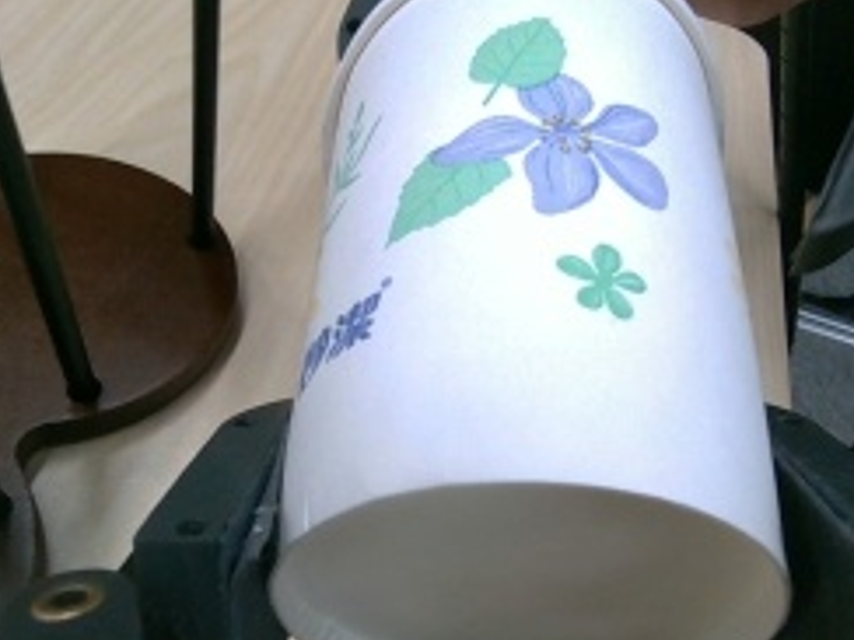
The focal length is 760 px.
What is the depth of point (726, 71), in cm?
40.2
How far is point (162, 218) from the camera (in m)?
0.238
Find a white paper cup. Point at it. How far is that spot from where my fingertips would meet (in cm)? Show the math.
Where the fingertips would meet: pixel (503, 456), depth ~ 11.4 cm
White paper cup: pixel (533, 554), depth ~ 6.4 cm
Ahead = object depth - fingertip depth = 6.4 - 11.4 = -5.0 cm
Right of the fingertips ~ -0.2 cm
Down from the fingertips ~ 0.5 cm
Straight-line distance = sqrt(ahead**2 + right**2 + down**2) = sqrt((-5.0)**2 + (-0.2)**2 + 0.5**2) = 5.0 cm
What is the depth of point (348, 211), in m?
0.081
